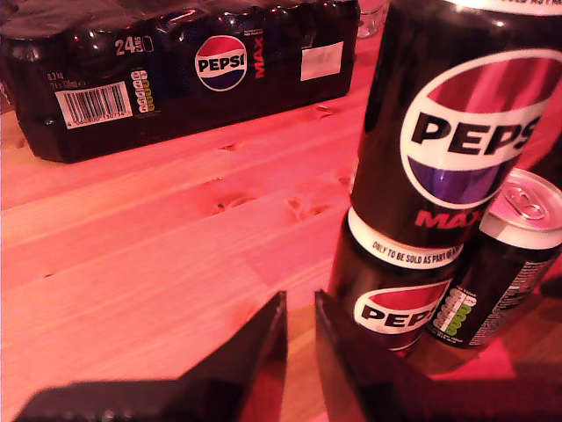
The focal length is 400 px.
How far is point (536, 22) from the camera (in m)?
0.117
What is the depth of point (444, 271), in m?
0.193
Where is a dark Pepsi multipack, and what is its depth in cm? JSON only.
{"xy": [104, 76], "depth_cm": 36.4}
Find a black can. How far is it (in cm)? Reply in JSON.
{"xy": [467, 76], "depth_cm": 12.7}
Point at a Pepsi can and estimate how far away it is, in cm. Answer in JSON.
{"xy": [391, 285], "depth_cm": 20.0}
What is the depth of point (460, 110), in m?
0.135
